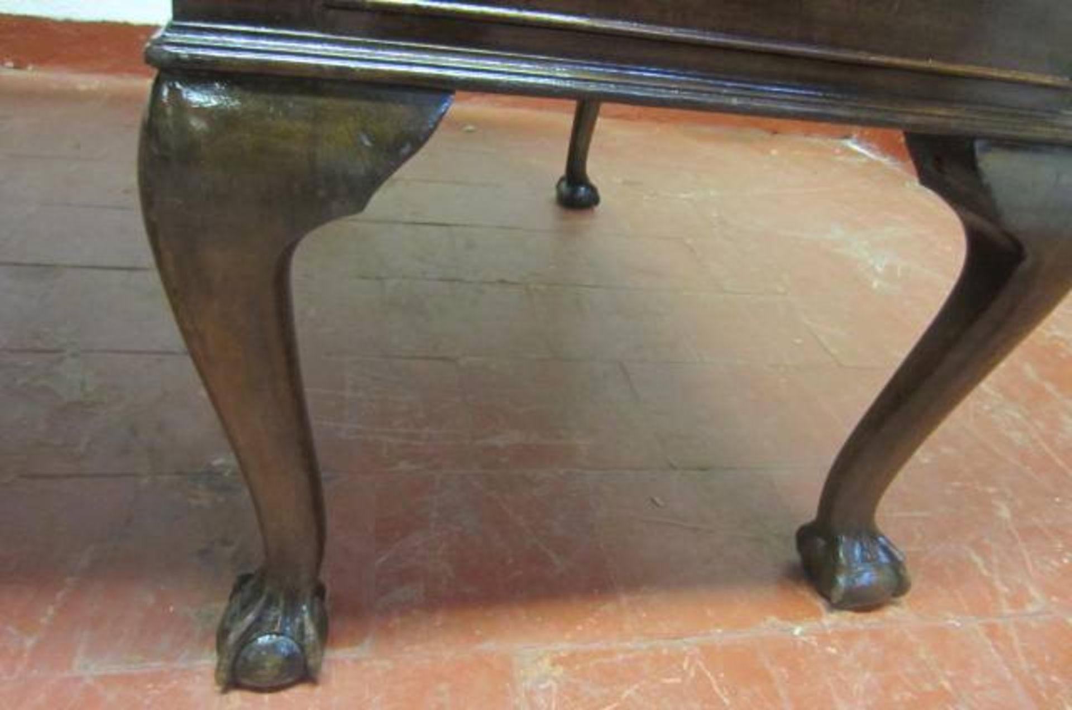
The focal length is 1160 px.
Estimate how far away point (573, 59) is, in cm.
47.1
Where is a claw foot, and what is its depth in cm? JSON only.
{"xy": [269, 636], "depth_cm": 60.4}
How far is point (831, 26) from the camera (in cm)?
48.4
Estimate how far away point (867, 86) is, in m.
0.50
